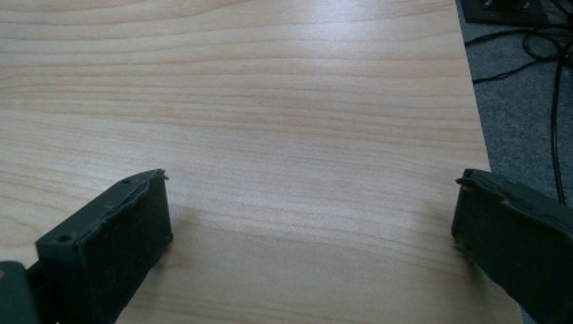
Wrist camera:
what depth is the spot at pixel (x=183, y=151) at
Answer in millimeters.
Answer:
Close to 109 millimeters.
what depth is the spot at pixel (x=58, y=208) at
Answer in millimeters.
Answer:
Close to 99 millimeters.
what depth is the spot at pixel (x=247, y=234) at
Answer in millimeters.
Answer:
Close to 95 millimeters.
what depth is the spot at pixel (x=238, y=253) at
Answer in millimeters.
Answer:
Close to 92 millimeters.
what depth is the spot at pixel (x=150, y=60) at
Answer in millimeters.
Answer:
Close to 129 millimeters.
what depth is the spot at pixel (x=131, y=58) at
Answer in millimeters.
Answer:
Close to 130 millimeters.
